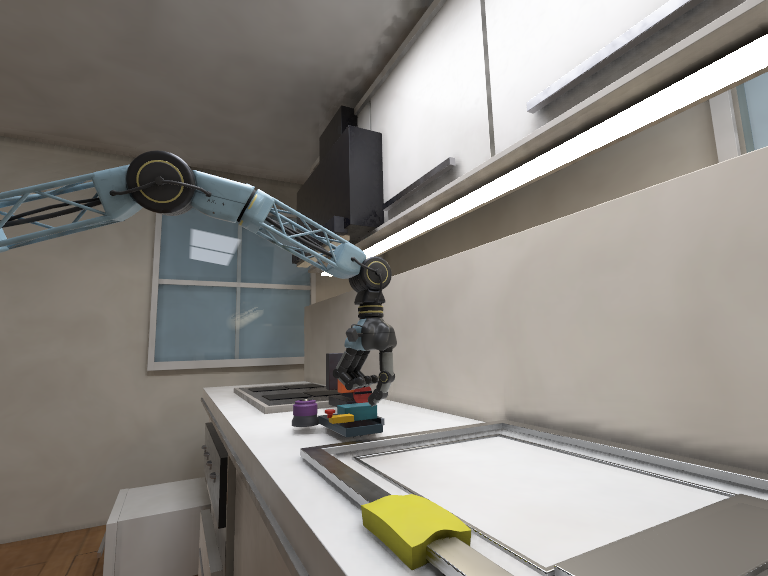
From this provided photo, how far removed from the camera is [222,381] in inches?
125.92

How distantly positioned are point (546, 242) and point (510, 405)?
451 millimetres

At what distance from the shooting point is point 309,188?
2.529m

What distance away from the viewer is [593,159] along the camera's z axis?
2.003 metres

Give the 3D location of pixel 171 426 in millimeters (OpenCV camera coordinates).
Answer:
(-1576, 1027, 2999)

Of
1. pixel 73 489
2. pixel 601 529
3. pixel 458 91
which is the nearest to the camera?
pixel 601 529

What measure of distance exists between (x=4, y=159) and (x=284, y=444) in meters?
3.216

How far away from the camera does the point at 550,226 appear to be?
3.329 ft

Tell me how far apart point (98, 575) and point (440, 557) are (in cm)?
262.4

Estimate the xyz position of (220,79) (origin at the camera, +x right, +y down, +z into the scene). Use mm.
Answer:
(-914, -1166, 2261)

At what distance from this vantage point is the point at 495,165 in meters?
1.263

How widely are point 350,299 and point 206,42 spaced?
57.33 inches

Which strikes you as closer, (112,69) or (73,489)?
(112,69)

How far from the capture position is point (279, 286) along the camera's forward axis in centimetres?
346.1

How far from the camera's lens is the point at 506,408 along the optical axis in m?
1.122

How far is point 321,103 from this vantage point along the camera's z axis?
250.7cm

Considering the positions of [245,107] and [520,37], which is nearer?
[520,37]

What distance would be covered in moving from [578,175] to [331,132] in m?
1.413

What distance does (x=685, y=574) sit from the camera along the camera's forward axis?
381 millimetres

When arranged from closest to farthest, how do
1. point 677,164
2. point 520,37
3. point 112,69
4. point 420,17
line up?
1. point 520,37
2. point 677,164
3. point 420,17
4. point 112,69

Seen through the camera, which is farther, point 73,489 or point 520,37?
point 73,489

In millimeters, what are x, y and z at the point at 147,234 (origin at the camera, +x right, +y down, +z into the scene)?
(-1815, -410, 3103)

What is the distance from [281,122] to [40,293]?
2.015 m
